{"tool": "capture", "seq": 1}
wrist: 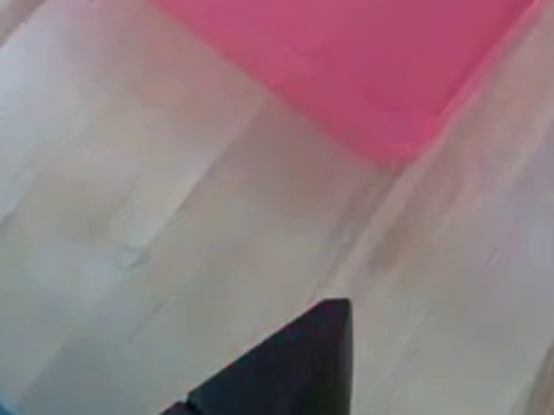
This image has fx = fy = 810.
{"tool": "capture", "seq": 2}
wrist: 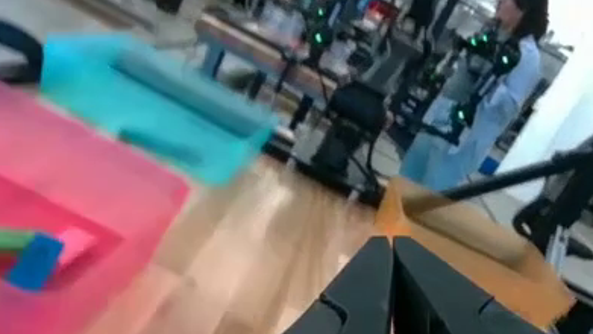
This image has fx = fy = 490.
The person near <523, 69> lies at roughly 1.933 m from the camera.
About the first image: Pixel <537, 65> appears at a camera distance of 0.303 m.
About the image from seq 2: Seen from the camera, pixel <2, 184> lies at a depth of 0.423 m.
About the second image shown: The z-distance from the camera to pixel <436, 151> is 2.194 m.
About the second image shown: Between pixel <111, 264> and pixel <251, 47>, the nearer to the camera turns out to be pixel <111, 264>.
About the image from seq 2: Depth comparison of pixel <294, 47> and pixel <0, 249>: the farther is pixel <294, 47>.
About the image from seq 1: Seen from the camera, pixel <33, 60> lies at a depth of 0.312 m.
